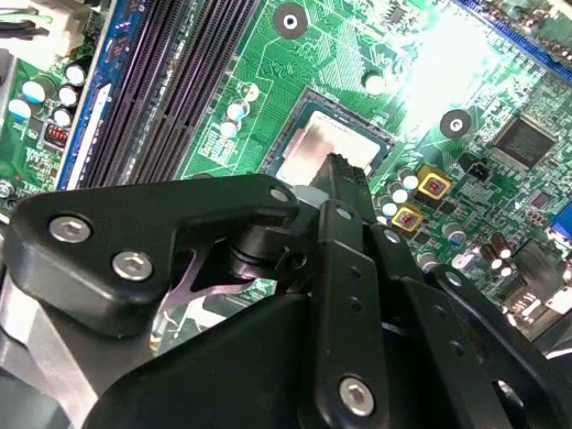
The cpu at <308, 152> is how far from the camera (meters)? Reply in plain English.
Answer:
Roughly 0.174 metres from the viewpoint.
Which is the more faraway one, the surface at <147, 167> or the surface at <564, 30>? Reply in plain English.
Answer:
The surface at <147, 167> is further away.
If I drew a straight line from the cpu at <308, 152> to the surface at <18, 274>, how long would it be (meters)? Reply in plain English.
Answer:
Straight line: 0.120 metres.
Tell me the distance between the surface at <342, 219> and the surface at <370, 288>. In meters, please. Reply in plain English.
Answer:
About 0.032 metres apart.
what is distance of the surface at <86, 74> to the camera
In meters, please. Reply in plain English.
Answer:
It's about 0.154 metres away.
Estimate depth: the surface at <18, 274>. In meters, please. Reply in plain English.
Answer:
The surface at <18, 274> sits about 0.071 metres away.
